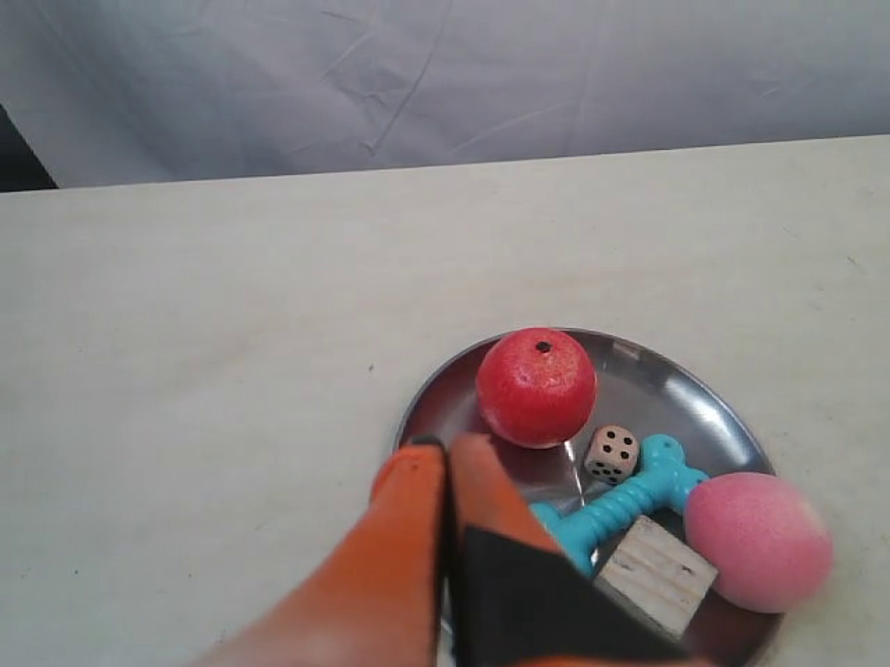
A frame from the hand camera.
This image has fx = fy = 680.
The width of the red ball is 8.1 cm.
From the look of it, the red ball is 44.3 cm from the camera.
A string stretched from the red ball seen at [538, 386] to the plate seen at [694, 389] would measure 14.6 cm.
